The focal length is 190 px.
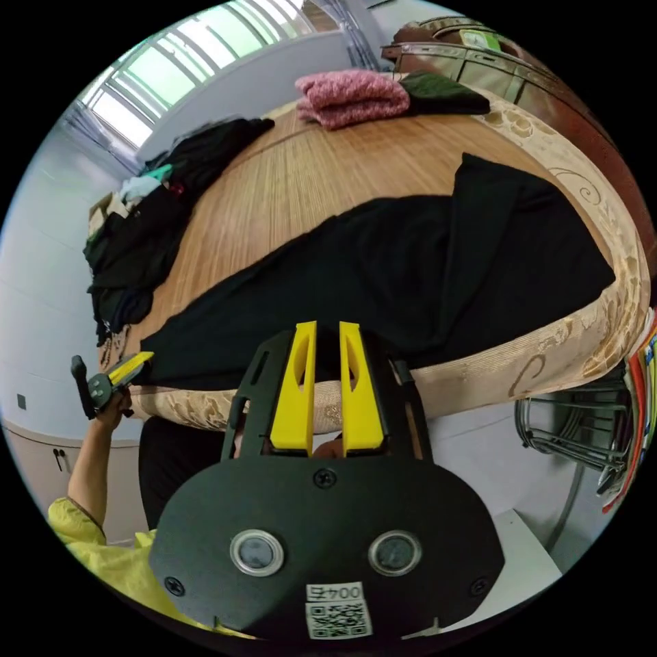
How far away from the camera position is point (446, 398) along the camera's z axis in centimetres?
18.9

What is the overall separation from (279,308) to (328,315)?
0.249 feet

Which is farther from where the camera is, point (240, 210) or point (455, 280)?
point (240, 210)

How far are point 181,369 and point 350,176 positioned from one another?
522mm

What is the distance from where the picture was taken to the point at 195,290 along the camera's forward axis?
14.50 inches

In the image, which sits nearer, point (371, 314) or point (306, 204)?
point (371, 314)

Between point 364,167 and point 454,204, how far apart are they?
0.217 m

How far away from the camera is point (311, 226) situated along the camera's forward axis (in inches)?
11.72

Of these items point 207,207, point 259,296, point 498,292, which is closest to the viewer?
point 498,292

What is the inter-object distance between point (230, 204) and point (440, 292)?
58.4 centimetres

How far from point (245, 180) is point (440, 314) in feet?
2.192

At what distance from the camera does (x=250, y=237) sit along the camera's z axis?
1.140ft

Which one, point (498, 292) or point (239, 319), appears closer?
point (498, 292)

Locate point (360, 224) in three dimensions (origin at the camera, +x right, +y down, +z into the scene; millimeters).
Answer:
(43, -158, 255)

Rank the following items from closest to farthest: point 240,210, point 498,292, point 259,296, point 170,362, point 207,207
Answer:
point 498,292, point 259,296, point 170,362, point 240,210, point 207,207

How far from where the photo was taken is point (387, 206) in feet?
0.795

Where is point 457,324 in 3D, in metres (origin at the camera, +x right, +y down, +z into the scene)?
(0.141, -0.008, 0.185)

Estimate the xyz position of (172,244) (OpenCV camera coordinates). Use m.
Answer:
(-0.551, -0.302, 0.483)

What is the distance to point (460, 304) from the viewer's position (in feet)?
0.615

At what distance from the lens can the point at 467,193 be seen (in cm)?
19.8

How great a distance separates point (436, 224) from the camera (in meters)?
0.218

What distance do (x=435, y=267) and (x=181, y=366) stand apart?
0.475 m

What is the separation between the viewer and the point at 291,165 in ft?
1.300
